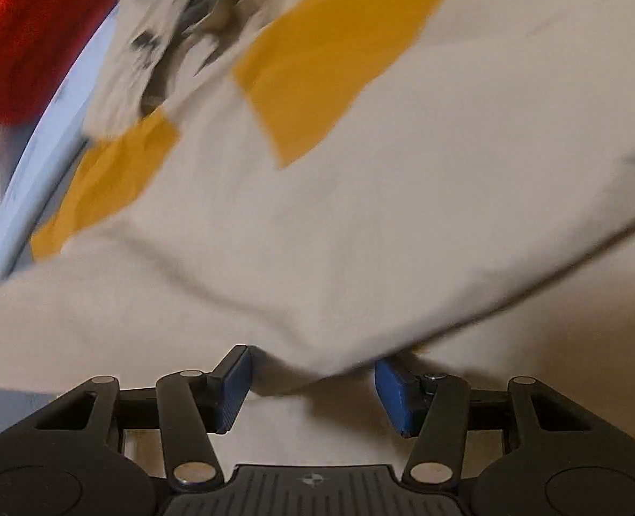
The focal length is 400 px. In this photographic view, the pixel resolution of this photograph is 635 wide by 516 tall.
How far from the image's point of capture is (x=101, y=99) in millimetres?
338

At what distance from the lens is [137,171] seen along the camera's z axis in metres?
0.296

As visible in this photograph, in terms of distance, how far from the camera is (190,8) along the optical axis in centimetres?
32.3

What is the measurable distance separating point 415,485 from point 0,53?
77.4cm

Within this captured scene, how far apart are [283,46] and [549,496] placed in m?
0.239

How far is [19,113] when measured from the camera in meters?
0.570

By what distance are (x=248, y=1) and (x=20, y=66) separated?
0.538 meters

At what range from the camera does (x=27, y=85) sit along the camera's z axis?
1.743 feet

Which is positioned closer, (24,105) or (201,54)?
(201,54)

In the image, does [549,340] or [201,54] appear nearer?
[549,340]

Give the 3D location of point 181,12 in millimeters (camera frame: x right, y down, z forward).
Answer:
(-133, -242, 324)

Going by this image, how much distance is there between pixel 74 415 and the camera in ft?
0.241

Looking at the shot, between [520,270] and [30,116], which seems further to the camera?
[30,116]

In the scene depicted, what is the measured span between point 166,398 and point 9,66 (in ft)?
2.397

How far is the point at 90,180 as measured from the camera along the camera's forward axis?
12.46 inches

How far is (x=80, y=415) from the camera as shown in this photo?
0.075 meters

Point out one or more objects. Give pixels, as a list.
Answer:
- beige garment (372, 203)

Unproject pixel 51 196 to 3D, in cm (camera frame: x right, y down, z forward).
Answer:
(-41.2, -9.7, 51.9)
